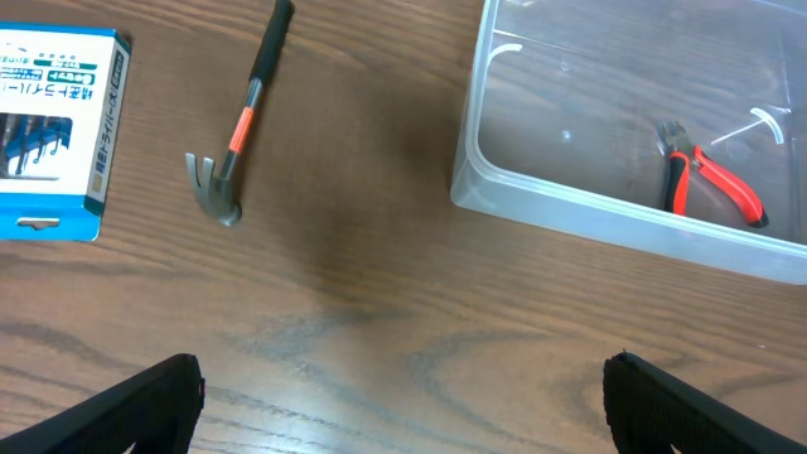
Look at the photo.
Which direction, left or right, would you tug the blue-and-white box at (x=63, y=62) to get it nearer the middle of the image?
right
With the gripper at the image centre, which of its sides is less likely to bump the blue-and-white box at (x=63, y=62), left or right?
right
